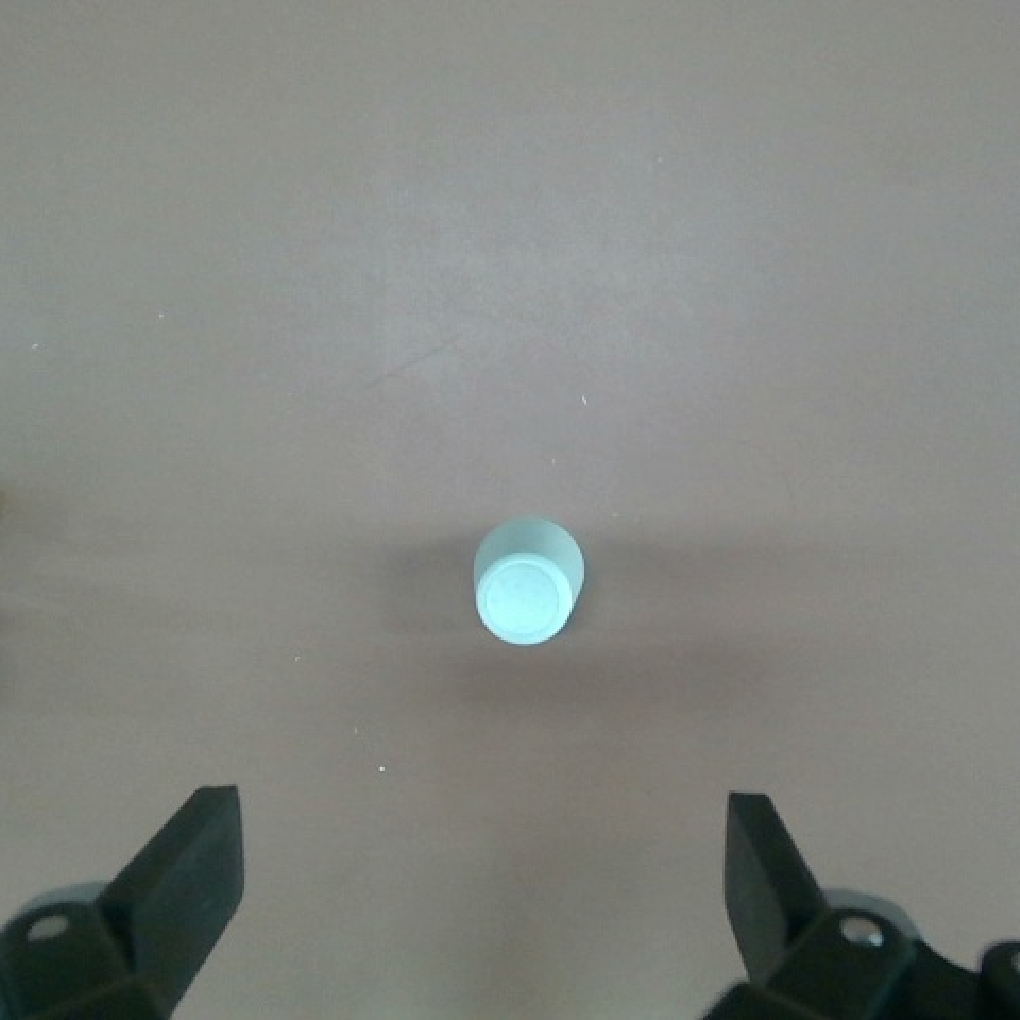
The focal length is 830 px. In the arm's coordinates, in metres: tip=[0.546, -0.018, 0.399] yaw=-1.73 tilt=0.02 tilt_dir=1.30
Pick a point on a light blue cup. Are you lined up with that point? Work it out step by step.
Light blue cup: pixel (530, 562)
Spot straight below the gripper: (534, 551)
Offset right in the picture ~ -0.002 m
Offset up in the picture ~ -0.005 m
Picture right, in the arm's axes = (cos(yaw), sin(yaw)) = (cos(-1.73), sin(-1.73)) = (-0.159, -0.987)
Picture up, in the arm's axes = (-sin(yaw), cos(yaw)) = (0.987, -0.159)
Move = offset right * picture right + offset up * picture up = -0.002 * (-0.159, -0.987) + (-0.005) * (0.987, -0.159) = (-0.005, 0.003) m
New position = tip + move = (0.546, -0.018) + (-0.005, 0.003) = (0.541, -0.015) m
Length of the move = sqrt((-0.005)**2 + 0.003**2) = 0.006 m
Lined up (within 0.02 m)? 0.006 < 0.02, so yes
